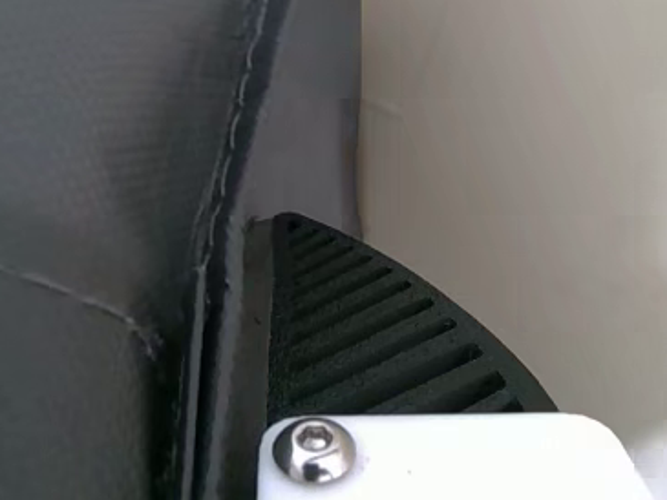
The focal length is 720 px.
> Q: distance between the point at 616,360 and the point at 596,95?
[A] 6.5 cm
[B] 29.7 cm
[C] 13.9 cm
[A]
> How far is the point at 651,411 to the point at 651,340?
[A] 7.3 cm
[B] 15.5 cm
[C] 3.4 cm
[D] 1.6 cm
[D]
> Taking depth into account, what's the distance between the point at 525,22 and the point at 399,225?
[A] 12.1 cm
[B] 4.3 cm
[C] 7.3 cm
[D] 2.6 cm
[C]
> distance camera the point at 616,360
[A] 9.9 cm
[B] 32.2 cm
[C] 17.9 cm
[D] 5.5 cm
[C]
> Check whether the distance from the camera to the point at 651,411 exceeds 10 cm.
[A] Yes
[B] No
[A]
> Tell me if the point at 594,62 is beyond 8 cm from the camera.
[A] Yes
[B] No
[A]
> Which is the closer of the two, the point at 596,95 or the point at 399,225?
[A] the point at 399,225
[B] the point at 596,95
[B]
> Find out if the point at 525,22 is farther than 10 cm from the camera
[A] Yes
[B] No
[A]
